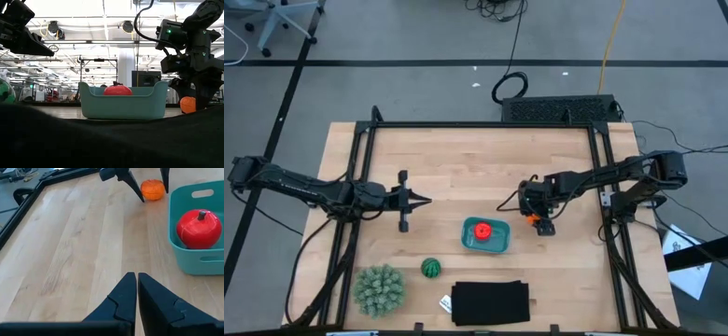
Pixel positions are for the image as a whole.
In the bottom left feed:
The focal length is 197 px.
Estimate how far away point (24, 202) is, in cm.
57.2
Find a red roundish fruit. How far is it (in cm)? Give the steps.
Pixel: (199, 228)
Edges: (176, 229), (221, 229)
Apparent span = 221 - 176 = 45 px
Actual span ≈ 5.6 cm
Distance = focal length · actual span / apparent span = 197 · 5.6 / 45 = 24.5 cm
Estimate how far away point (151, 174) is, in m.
0.51
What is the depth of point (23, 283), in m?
0.34
